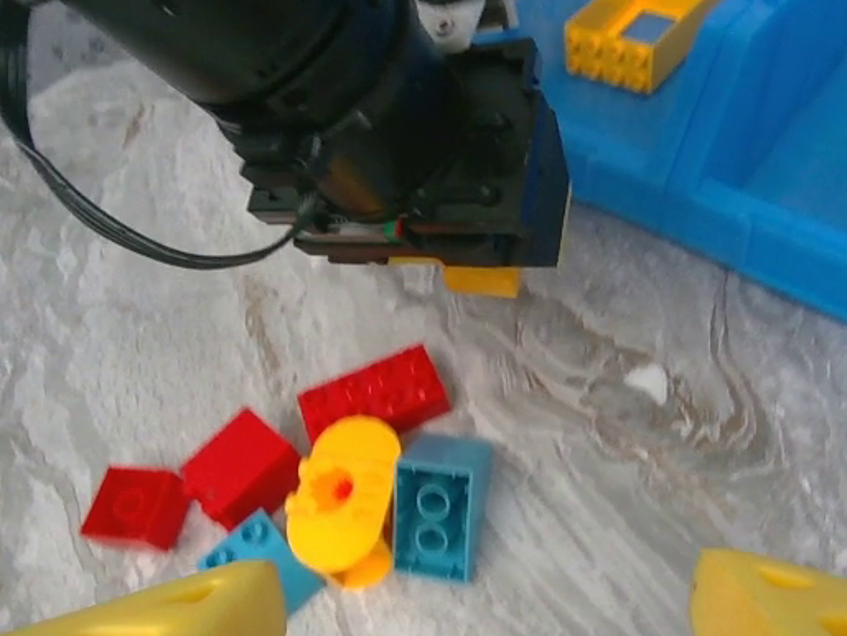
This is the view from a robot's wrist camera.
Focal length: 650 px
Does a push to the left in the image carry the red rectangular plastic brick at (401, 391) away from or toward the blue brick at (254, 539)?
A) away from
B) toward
B) toward
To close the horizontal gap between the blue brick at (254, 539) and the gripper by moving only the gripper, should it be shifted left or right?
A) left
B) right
A) left
